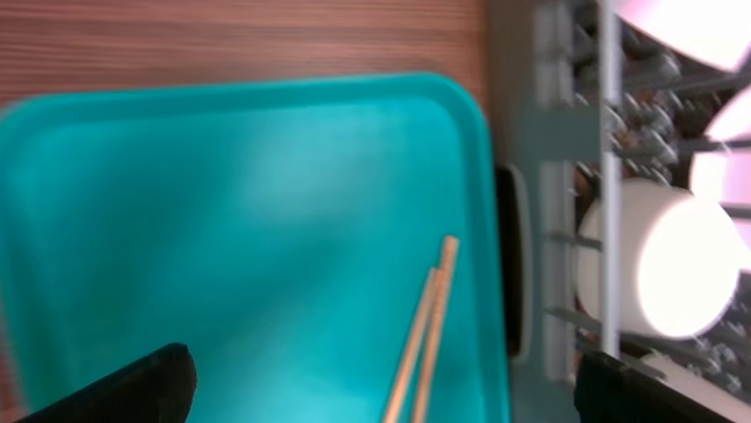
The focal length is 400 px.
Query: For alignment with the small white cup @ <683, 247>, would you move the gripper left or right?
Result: Right
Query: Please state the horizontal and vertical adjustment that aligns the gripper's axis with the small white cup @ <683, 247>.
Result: 19.3 cm to the right / 5.6 cm down
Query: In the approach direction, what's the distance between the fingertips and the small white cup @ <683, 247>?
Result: ~15.5 cm
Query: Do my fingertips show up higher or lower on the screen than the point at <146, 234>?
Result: Lower
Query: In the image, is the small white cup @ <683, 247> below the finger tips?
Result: No
